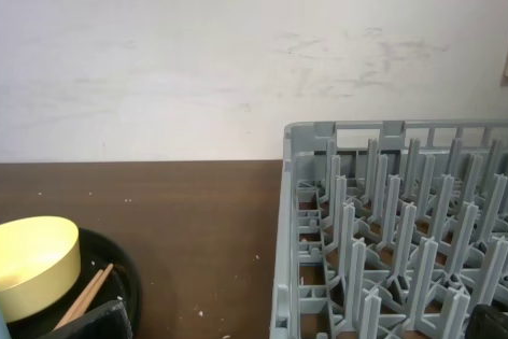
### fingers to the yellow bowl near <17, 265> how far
15.7 inches

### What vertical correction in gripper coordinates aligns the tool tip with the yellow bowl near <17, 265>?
down: 5.9 inches

